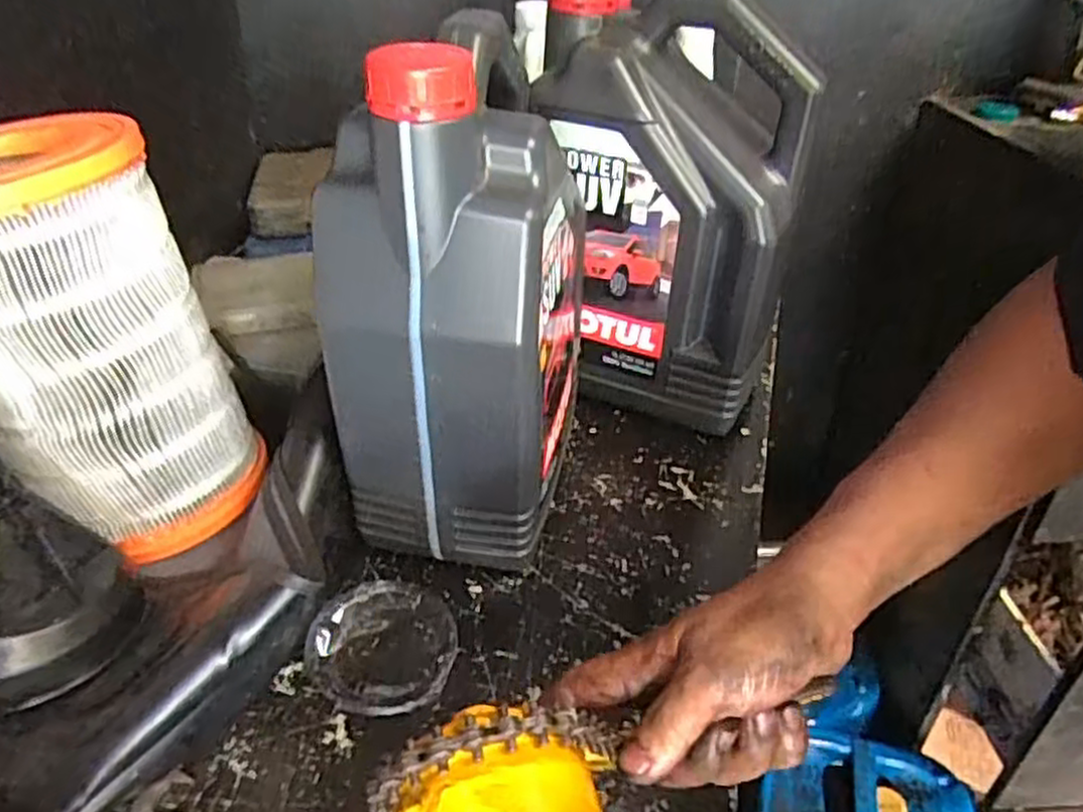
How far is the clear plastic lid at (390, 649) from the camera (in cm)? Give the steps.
Endpoints: (303, 650), (458, 650)
Actual span: about 10.3 cm
Apparent span = 458 - 303 = 155 px
Focal length: about 760 px
Depth = focal length * actual span / apparent span = 760 * 10.3 / 155 = 50.5 cm
